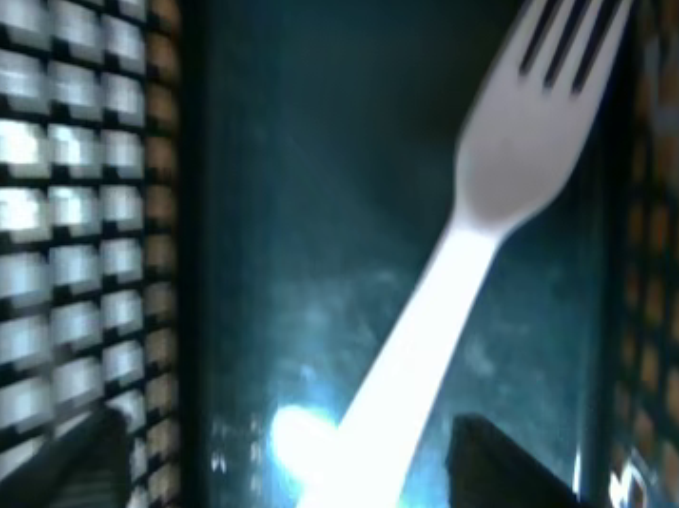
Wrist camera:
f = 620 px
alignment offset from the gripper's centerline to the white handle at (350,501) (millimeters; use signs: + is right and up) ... 17, -60
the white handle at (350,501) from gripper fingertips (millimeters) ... 78
